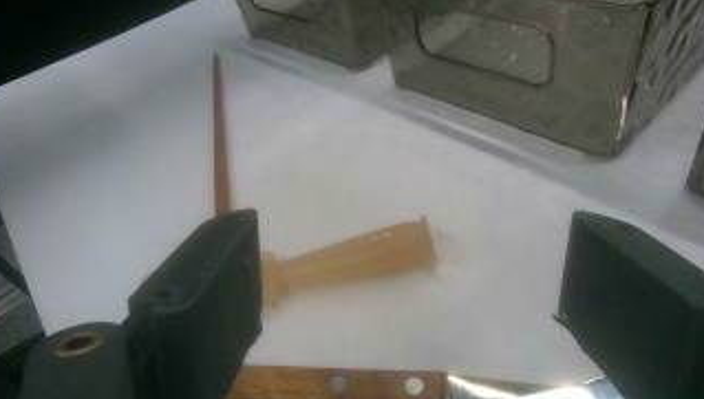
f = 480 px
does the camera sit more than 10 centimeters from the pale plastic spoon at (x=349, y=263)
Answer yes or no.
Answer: Yes
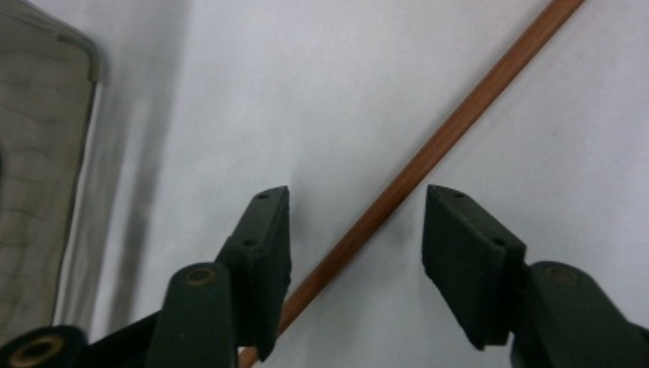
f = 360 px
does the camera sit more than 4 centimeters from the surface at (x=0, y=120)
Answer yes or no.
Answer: Yes
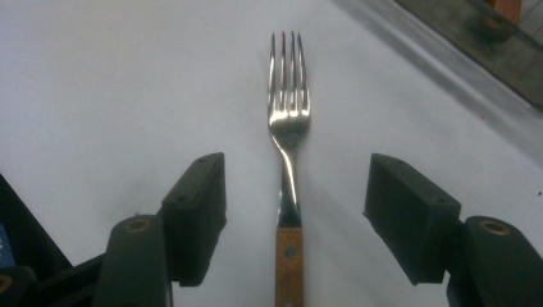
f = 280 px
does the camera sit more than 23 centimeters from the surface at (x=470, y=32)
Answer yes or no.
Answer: No
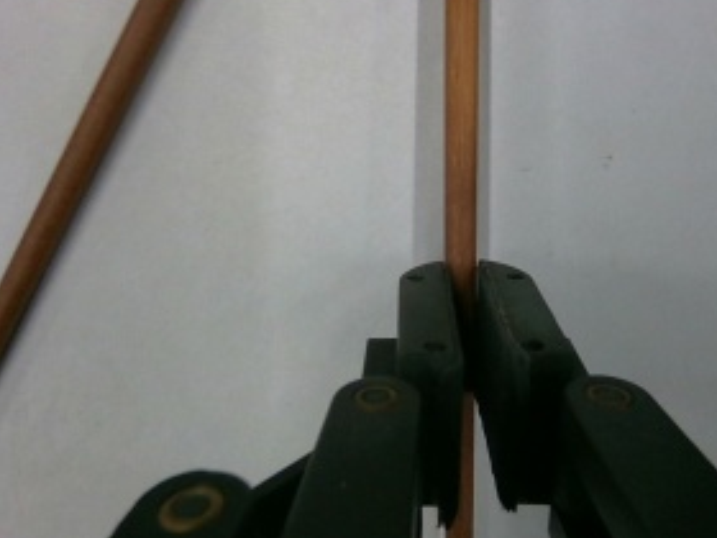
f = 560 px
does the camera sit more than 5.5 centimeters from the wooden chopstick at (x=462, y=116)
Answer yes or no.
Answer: Yes
